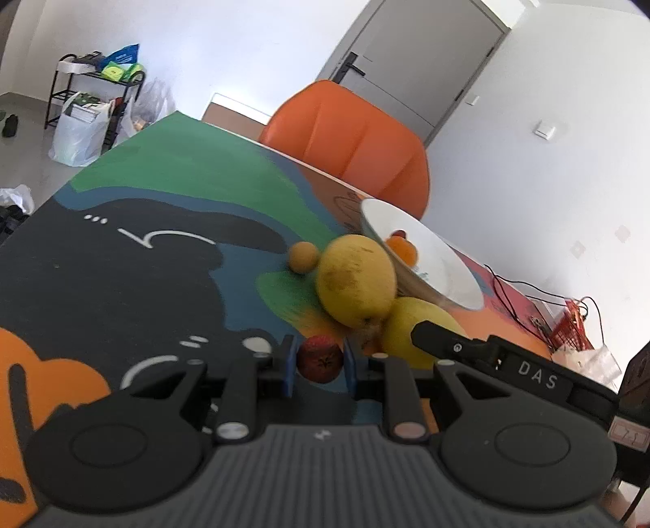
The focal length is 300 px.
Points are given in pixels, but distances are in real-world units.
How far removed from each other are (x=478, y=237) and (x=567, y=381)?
1351 millimetres

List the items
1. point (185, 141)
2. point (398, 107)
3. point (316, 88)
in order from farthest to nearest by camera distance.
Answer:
1. point (398, 107)
2. point (316, 88)
3. point (185, 141)

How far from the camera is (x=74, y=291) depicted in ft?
0.413

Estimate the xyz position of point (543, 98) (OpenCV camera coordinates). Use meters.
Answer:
(1.133, -0.874, 1.026)

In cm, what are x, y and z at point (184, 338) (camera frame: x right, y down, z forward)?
(-7.5, 3.7, 15.1)

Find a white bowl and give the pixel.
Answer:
[454, 276]

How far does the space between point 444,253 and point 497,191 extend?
109.5cm

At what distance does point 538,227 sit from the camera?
3.223ft

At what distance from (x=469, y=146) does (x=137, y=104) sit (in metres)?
1.932

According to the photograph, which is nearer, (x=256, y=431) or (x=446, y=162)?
(x=256, y=431)

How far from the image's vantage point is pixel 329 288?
21.3cm

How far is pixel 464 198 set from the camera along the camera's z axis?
143.2 centimetres

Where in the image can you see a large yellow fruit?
[355, 280]

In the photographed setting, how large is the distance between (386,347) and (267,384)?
13.2 centimetres

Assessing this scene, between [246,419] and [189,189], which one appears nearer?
[246,419]

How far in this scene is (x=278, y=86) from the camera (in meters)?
1.554

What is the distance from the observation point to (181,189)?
0.827 ft

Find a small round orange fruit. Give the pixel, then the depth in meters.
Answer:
(302, 256), 0.244 meters

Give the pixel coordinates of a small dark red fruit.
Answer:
[399,234]

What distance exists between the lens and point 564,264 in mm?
835

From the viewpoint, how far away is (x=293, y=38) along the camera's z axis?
136.4 centimetres

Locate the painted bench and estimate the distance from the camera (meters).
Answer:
(122, 263), 0.160 meters
